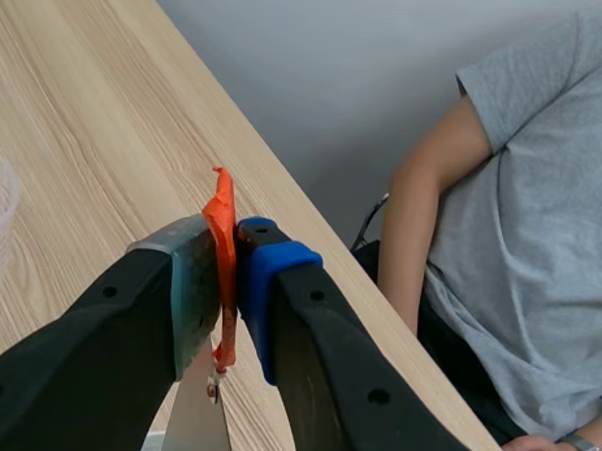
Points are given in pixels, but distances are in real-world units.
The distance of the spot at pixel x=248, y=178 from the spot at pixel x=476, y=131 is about 15 inches.
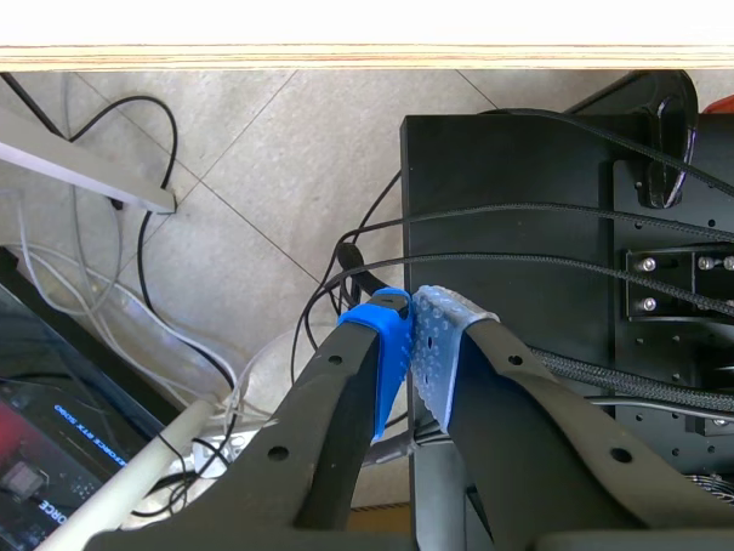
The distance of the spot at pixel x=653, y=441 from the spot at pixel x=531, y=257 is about 8 inches.
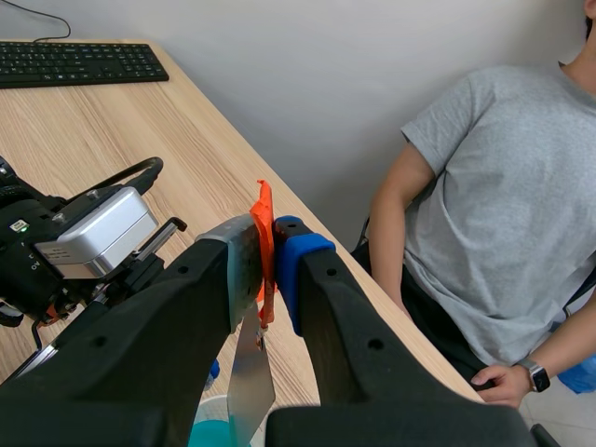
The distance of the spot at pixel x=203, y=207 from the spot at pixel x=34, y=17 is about 25 inches.
